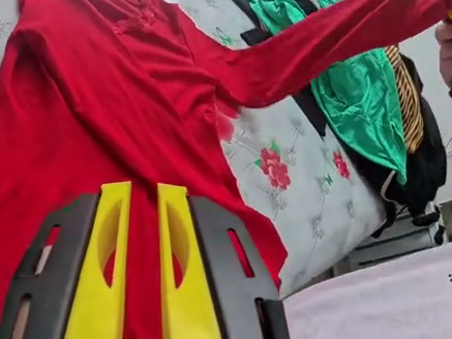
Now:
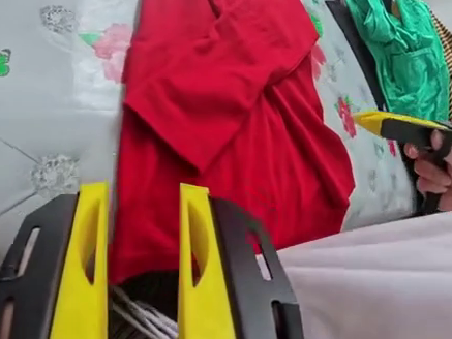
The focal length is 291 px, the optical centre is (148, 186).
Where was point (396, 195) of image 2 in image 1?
[355, 224]
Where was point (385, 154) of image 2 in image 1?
[334, 183]
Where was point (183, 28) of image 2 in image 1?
[37, 158]
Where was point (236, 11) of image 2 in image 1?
[106, 108]
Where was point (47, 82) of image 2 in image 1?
out of view
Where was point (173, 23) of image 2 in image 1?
[24, 156]
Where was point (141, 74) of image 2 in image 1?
out of view
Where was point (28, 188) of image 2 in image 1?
out of view
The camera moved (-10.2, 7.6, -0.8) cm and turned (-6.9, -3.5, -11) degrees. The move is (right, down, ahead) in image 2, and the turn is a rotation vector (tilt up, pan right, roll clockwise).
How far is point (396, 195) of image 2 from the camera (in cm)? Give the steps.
In image 1: (355, 224)
Lens distortion: too large to triangulate
Depth ~ 49.5 cm
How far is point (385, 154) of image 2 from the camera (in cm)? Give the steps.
In image 1: (334, 183)
Lens distortion: too large to triangulate
Depth ~ 49.0 cm
